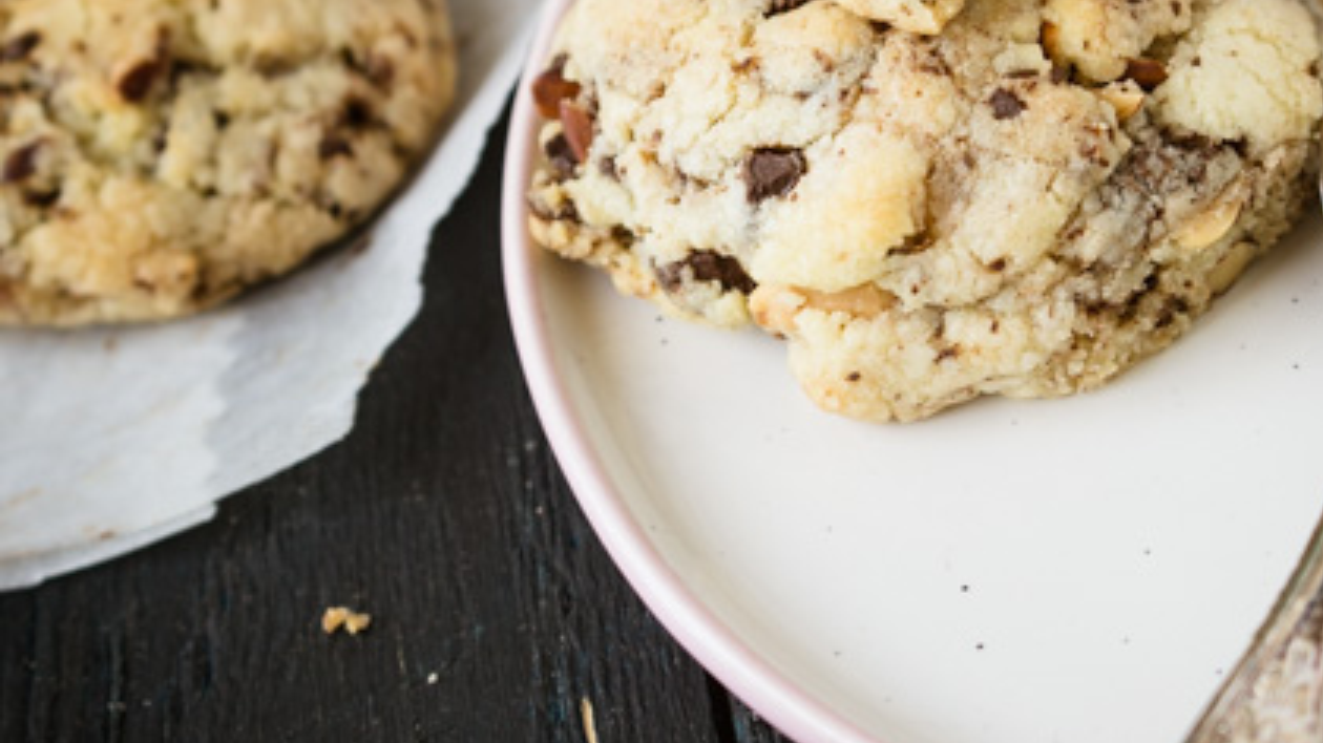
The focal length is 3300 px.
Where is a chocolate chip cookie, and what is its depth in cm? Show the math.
Pixel: (943, 140)
Endpoints: (540, 165), (1321, 108)
Apparent span = sqrt((1321 - 540)^2 + (165 - 108)^2) = 783 px
Physical span: about 7.8 cm
Depth = focal length * physical span / apparent span = 3300 * 7.8 / 783 = 32.9 cm
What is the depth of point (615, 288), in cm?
34.8
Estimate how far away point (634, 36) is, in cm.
33.5
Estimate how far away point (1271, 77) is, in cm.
33.2
